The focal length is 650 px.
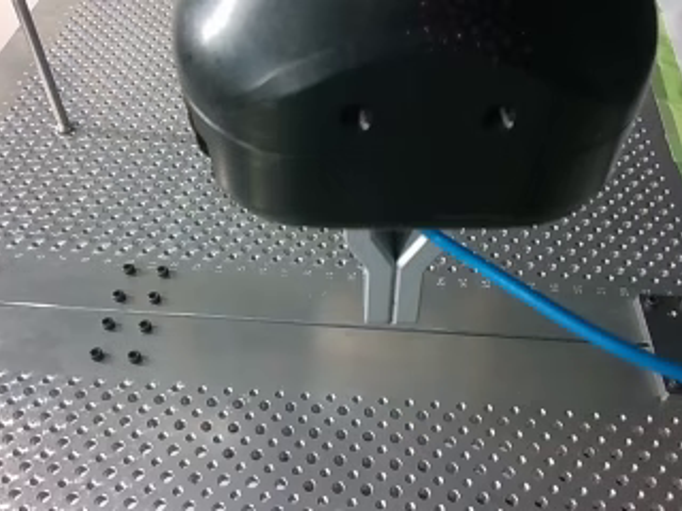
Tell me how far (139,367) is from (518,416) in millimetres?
296

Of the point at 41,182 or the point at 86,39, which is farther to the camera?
the point at 86,39

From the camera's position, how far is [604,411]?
1.608ft

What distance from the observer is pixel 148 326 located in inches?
21.00

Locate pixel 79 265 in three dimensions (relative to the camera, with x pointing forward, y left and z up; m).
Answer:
(0.581, 0.233, -0.009)

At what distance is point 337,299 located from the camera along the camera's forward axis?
1.836ft

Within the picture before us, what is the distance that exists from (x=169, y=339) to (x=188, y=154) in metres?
0.238

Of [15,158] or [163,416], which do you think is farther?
[15,158]

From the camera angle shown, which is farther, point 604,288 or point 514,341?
point 604,288

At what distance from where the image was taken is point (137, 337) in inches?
20.84

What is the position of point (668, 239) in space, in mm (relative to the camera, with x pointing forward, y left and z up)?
(615, -310, 15)

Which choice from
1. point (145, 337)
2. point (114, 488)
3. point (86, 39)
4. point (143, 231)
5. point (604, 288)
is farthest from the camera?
point (86, 39)

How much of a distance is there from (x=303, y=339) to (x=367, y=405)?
0.259 feet

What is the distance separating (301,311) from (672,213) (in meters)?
0.379

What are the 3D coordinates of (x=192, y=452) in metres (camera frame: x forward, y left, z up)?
(0.462, 0.106, -0.142)

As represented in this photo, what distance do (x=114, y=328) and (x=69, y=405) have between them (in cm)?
7.3

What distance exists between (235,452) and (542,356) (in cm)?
25.4

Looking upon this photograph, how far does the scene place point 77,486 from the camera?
445mm

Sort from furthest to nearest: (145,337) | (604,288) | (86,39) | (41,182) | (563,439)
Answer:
(86,39) > (41,182) > (604,288) > (145,337) > (563,439)

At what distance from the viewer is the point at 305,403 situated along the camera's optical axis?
0.491m

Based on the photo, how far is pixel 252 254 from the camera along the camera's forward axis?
0.594 metres

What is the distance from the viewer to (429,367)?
20.25 inches

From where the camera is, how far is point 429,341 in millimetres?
531
